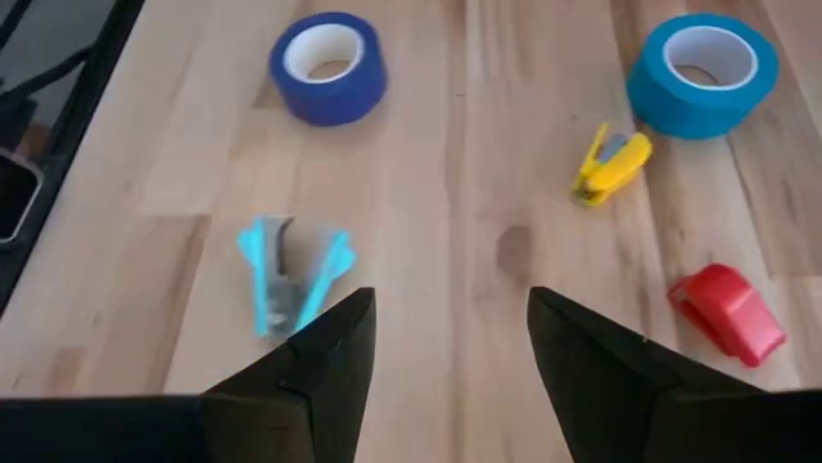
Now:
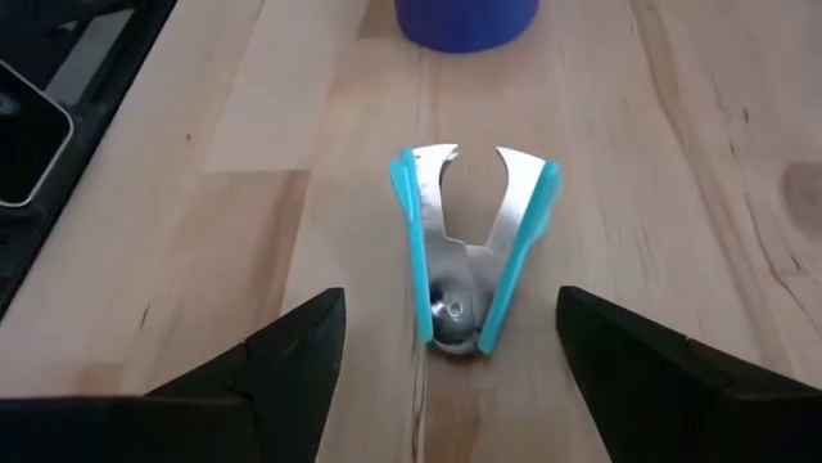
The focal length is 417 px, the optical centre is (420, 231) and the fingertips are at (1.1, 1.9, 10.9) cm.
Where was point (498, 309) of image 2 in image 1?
[301, 320]
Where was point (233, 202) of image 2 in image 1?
[157, 238]
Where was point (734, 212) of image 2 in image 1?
[465, 259]
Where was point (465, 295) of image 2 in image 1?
[286, 310]
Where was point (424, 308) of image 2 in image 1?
[262, 317]
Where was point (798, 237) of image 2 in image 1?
[495, 277]
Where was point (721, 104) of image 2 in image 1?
[482, 180]
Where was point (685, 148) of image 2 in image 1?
[450, 212]
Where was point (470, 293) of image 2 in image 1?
[289, 309]
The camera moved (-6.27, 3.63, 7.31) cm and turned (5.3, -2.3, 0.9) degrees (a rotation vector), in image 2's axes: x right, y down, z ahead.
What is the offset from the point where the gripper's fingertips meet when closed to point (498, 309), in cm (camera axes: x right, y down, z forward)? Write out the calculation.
Same point in image 1: (301, 320)
Lens distortion: small
With the camera's turn undone = (301, 320) rotated by (-5.3, 2.3, -0.9) degrees = (318, 362)
Parallax in x = 318 - 498 = -180 px
Pixels from centre = 318 - 420 = -102 px
Depth = (focal length * move right - pixels from centre * move ahead) / parallax = (417 * (-6.27) - (-102) * 7.31) / (-180) = (-2614.59 - (-745.62)) / (-180) = -1868.97 / (-180) = 10.4 cm
Right of the camera = (x - centre x) * depth / focal length = (498 - 420) * 10.4 / 417 = 1.9 cm
Down from the camera = (y - centre y) * depth / focal length = (309 - 231) * 10.4 / 417 = 1.9 cm
Offset = (right, down, depth) - fingertips = (1.9, 1.9, 10.4) - (1.1, 1.9, 10.9) = (0.8, 0.0, -0.5) cm
Between the fingers? yes
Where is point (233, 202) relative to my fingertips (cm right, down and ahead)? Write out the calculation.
Same point in image 1: (157, 238)
Lens distortion: small
With the camera's turn undone = (157, 238) rotated by (-5.3, 2.3, -0.9) degrees = (179, 280)
Parallax in y = 280 - 202 = 78 px
Pixels from centre = 280 - 231 = 49 px
Depth = (focal length * move down - pixels from centre * move ahead) / parallax = (417 * 3.63 - 49 * 7.31) / 78 = (1513.71 - 358.19) / 78 = 1155.52 / 78 = 14.8 cm
Right of the camera = (x - centre x) * depth / focal length = (233 - 420) * 14.8 / 417 = -6.6 cm
Down from the camera = (y - centre y) * depth / focal length = (202 - 231) * 14.8 / 417 = -1.0 cm
Offset = (right, down, depth) - fingertips = (-6.6, -1.0, 14.8) - (1.1, 1.9, 10.9) = (-7.7, -2.9, 3.9) cm
Between the fingers? no
